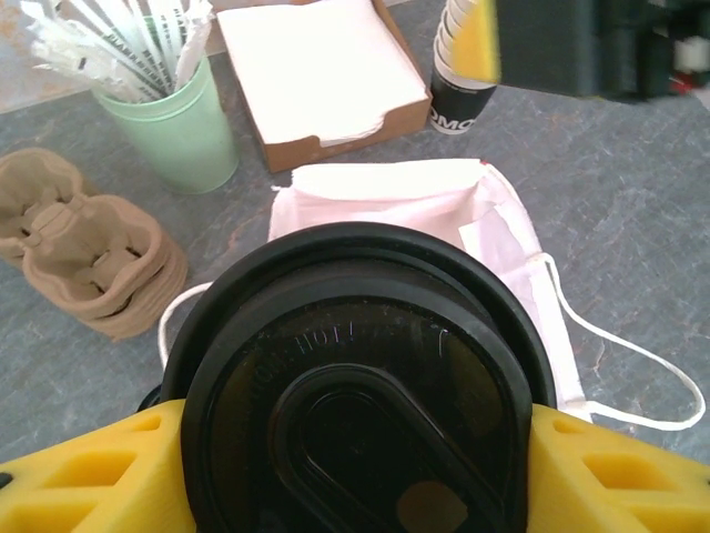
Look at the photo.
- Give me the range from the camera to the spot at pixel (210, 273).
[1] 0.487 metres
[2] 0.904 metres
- 1
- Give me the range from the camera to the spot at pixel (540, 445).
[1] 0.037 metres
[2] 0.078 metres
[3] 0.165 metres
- 2
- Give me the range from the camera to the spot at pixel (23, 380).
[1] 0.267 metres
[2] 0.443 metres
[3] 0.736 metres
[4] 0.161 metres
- 2
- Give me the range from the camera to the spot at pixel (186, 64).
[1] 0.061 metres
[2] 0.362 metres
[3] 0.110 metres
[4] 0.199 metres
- 2
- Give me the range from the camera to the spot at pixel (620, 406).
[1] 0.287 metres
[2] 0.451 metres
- 2
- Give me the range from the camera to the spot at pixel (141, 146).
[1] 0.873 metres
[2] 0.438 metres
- 2
